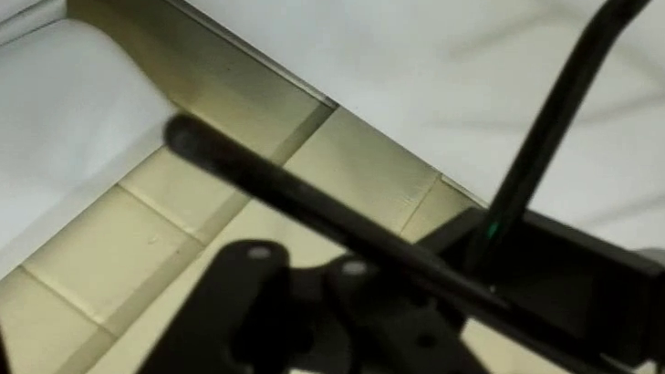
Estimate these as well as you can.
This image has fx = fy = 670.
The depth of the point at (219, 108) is 52.6 cm.
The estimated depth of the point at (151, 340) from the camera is 41.4 cm.
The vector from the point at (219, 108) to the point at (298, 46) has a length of 9.8 cm.
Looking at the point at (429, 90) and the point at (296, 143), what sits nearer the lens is the point at (429, 90).
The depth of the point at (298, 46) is 46.2 cm.
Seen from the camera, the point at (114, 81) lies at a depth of 46.0 cm.
